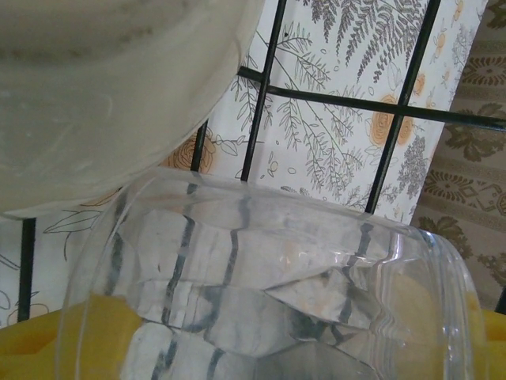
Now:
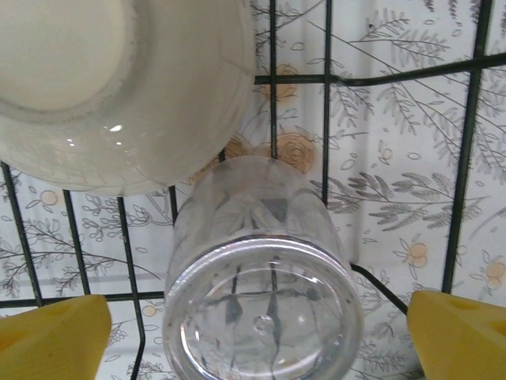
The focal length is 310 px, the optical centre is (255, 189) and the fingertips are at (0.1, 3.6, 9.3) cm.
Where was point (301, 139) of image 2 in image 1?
[204, 139]
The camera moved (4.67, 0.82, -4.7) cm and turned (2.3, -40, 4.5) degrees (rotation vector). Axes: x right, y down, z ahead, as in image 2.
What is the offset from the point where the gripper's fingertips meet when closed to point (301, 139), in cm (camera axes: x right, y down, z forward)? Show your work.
Match in image 1: (204, 139)
Lens distortion: small
Corrected for the turn = (204, 139) rotated by (-2.3, 40, -4.5) degrees = (434, 141)
Disparity in x = 434 - 301 = 133 px
Pixels from centre = 434 - 255 = 179 px
Depth = (focal length * move right - pixels from centre * move ahead) / disparity = (310 * 4.67 - 179 * (-4.7)) / 133 = (1447.7 - (-841.3)) / 133 = 2289 / 133 = 17.2 cm
Right of the camera = (x - centre x) * depth / focal length = (301 - 255) * 17.2 / 310 = 2.6 cm
Down from the camera = (y - centre y) * depth / focal length = (139 - 189) * 17.2 / 310 = -2.8 cm
Offset = (right, down, depth) - fingertips = (2.6, -2.8, 17.2) - (0.1, 3.6, 9.3) = (2.5, -6.4, 7.9) cm
Between the fingers? no
